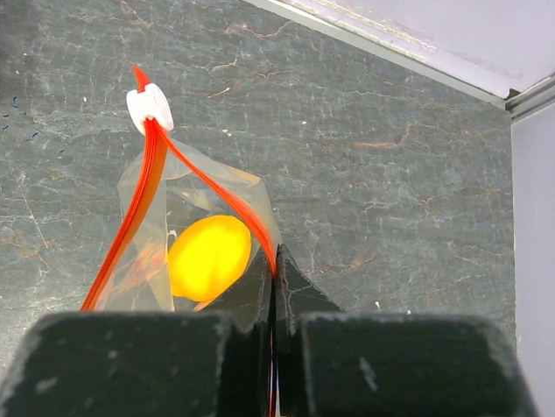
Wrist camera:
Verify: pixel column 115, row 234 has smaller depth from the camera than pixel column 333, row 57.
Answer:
Yes.
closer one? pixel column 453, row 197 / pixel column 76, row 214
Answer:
pixel column 76, row 214
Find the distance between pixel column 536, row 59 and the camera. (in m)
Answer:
0.548
